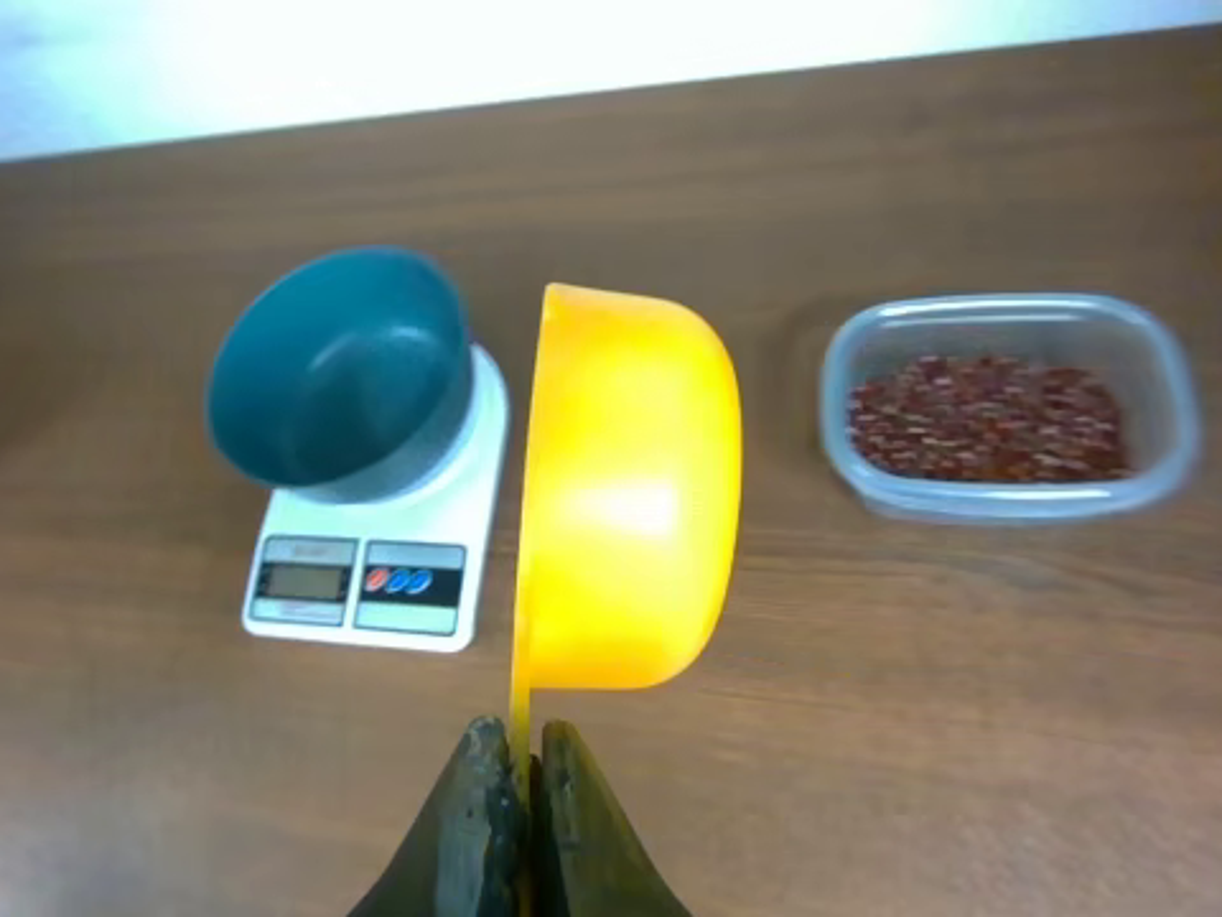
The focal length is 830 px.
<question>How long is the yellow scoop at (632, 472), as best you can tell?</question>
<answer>I'd say 5.3 centimeters.</answer>
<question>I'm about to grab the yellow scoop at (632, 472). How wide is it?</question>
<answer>It's about 2.7 centimeters across.</answer>
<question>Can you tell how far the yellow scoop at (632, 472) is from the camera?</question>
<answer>Approximately 9.9 centimeters.</answer>
